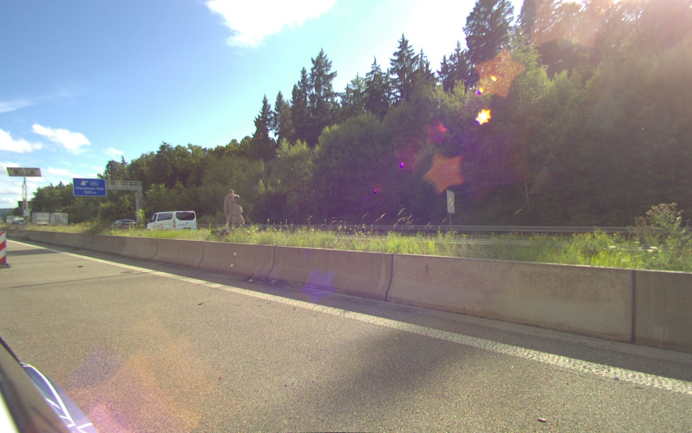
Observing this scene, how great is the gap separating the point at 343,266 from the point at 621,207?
22801 millimetres

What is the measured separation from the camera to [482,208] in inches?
1136

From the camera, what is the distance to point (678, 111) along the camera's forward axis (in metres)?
20.8

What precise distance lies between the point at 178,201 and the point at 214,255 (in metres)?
55.8

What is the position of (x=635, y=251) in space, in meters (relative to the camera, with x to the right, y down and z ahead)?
(4.13, 0.49, 5.04)

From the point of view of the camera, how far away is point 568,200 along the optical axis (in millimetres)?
23625

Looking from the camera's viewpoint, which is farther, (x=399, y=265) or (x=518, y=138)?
(x=518, y=138)

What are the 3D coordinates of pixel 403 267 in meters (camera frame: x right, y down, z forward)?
(1.13, 0.91, 6.45)

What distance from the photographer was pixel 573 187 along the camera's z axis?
22202mm

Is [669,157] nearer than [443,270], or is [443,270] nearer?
[443,270]

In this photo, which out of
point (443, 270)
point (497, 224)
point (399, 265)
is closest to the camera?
point (443, 270)

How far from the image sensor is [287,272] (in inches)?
332

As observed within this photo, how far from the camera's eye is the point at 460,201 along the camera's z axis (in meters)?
28.6

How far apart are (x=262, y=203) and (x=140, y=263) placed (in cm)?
3175

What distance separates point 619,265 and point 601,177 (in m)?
24.0

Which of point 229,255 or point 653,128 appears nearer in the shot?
point 229,255

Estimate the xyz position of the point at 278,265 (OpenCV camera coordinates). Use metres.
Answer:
(-1.52, 1.19, 8.79)

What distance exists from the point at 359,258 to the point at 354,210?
29.6 m

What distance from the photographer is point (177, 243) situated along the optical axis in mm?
12542

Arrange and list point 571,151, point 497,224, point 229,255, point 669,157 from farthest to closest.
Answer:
point 497,224 → point 571,151 → point 669,157 → point 229,255

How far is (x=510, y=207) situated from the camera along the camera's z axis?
26204 millimetres

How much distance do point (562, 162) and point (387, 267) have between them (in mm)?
22504

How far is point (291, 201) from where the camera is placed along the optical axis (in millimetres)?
39941
